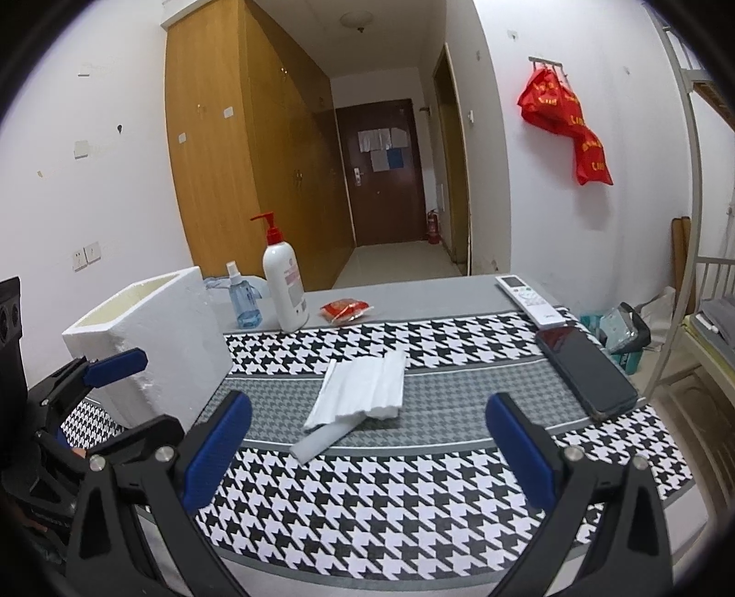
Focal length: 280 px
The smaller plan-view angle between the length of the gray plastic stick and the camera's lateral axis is 40 degrees.
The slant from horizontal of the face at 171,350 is 89 degrees.
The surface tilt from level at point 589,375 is 0 degrees.
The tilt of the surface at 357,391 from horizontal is 8 degrees.
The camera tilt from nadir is 66 degrees.
